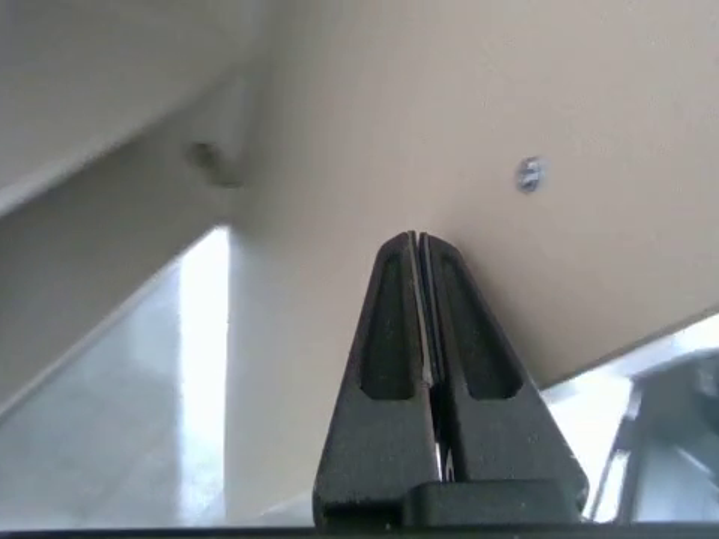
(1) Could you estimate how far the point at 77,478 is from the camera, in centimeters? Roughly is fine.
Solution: The camera is 59 centimeters from the point at 77,478.
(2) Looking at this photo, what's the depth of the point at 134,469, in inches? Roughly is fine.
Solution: I'd say 24 inches.
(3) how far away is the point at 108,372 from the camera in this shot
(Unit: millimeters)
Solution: Roughly 643 millimeters from the viewpoint.
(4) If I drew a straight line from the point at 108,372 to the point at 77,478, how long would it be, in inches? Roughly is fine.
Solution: About 5 inches apart.
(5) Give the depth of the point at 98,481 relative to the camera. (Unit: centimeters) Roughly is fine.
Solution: Its depth is about 60 centimeters.
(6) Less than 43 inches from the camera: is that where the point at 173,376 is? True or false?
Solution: True
